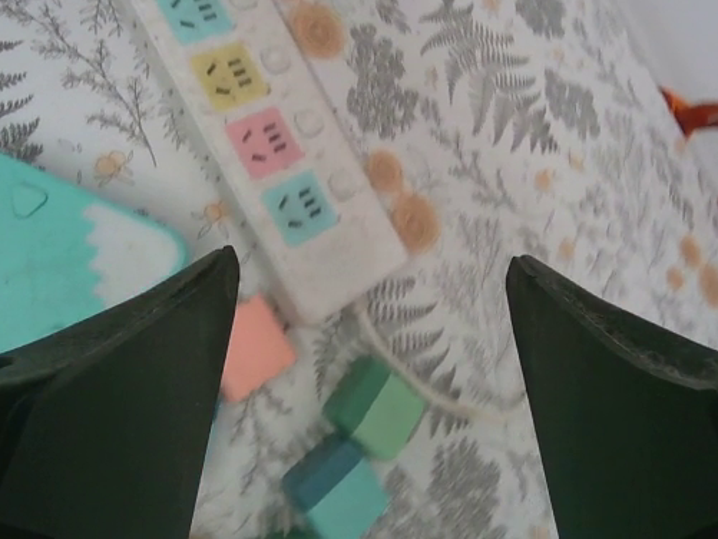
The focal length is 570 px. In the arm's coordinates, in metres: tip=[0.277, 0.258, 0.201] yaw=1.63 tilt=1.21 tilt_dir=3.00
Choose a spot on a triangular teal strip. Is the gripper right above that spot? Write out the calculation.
Triangular teal strip: pixel (3, 253)
Where the gripper would land: (213, 315)
Offset right in the image ≈ -0.099 m
Offset up in the image ≈ 0.020 m
Image right, in the arm's axes = (cos(yaw), sin(yaw)) = (cos(1.63), sin(1.63)) = (-0.059, 0.998)
Image up, in the arm's axes = (-sin(yaw), cos(yaw)) = (-0.998, -0.059)
Move = offset right · image right + offset up · image up = -0.099 · (-0.059, 0.998) + 0.020 · (-0.998, -0.059) = (-0.014, -0.100) m
New position = tip + move = (0.277, 0.258) + (-0.014, -0.100) = (0.263, 0.158) m
Length of the move = √((-0.014)² + (-0.100)²) = 0.101 m
Lined up (within 0.02 m)? 0.101 ≥ 0.02, so no
